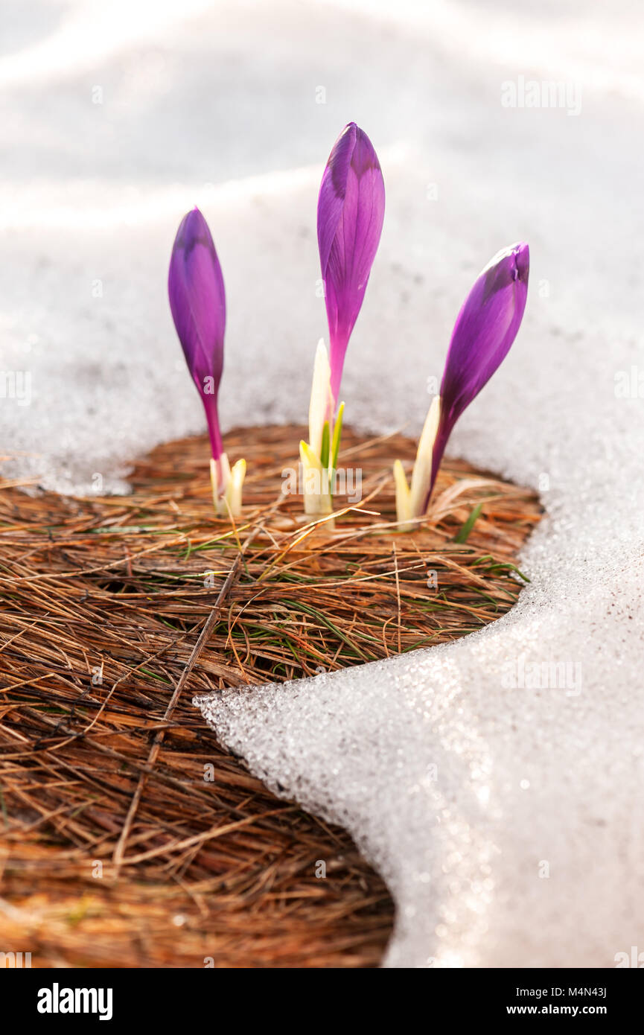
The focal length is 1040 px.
- Which lies at the greater depth: pixel column 553, row 282 or the crocus bud at column 203, row 339? Reply in plain English.
- Pixel column 553, row 282 is the farther one.
- Which one is closer up, pixel column 453, row 578 or pixel column 294, row 816? Reply in plain English.
- The nearer one is pixel column 294, row 816.
- Report the depth value at pixel column 428, row 568. Reply in plain English.
- Somewhere near 20.6 centimetres.
- So how far is pixel column 453, row 578 from the crocus bud at column 203, row 339? Reply in plain English.
- I get 7.1 centimetres.
- In three-dimensional space, how far apart are pixel column 428, row 568 and pixel column 553, row 282? Reply in plain English.
- ~13.6 centimetres
